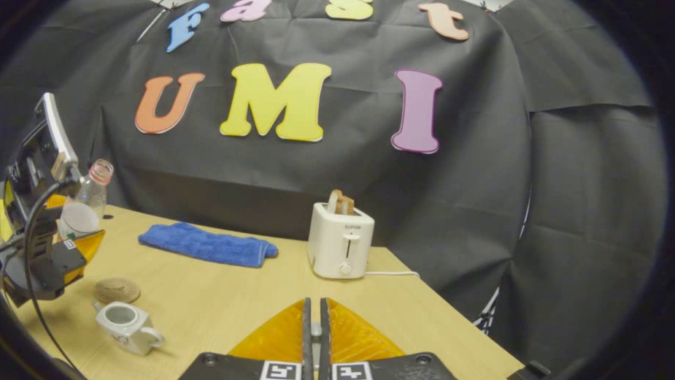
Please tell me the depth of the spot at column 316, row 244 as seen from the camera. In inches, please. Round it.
21 in
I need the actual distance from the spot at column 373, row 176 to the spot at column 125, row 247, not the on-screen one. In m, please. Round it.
0.75 m
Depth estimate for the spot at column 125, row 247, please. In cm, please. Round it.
40 cm
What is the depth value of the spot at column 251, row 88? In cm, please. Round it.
71 cm
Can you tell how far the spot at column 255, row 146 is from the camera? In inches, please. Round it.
28 in
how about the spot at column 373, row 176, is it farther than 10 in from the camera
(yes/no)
Yes
